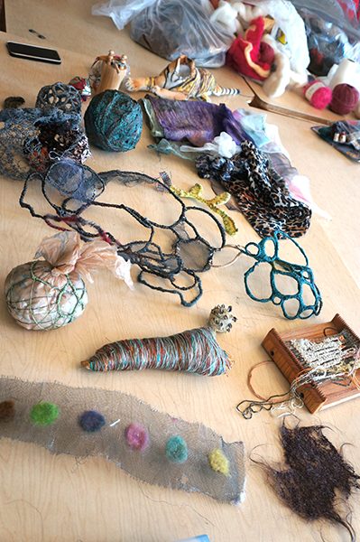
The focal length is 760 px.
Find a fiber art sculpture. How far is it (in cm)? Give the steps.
Pixel: (170, 350)
Edges: (83, 365), (229, 329)
Apparent size = √((229 − 83)² + (365 − 329)²) = 150 px
Real size ≈ 19.7 cm
Depth = focal length × real size / apparent size = 760 × 19.7 / 150 = 99.8 cm
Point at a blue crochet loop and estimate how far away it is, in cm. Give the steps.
Pixel: (283, 271)
Edges: (252, 242), (315, 315)
Apparent size = √((315 − 252)² + (315 − 242)²) = 96 px
Real size ≈ 15.0 cm
Depth = focal length × real size / apparent size = 760 × 15.0 / 96 = 118.8 cm
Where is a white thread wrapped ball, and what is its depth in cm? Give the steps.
Pixel: (44, 295)
Edges: (4, 289), (87, 303)
Apparent size = √((87 − 4)² + (303 − 289)²) = 84 px
Real size ≈ 10.5 cm
Depth = focal length × real size / apparent size = 760 × 10.5 / 84 = 95.0 cm
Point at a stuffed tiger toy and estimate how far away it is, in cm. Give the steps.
Pixel: (180, 82)
Edges: (125, 80), (239, 90)
Apparent size = √((239 − 125)² + (90 − 80)²) = 114 px
Real size ≈ 22.8 cm
Depth = focal length × real size / apparent size = 760 × 22.8 / 114 = 152.0 cm
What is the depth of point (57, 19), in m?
1.685
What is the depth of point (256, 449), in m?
0.972
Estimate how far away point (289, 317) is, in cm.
114.2
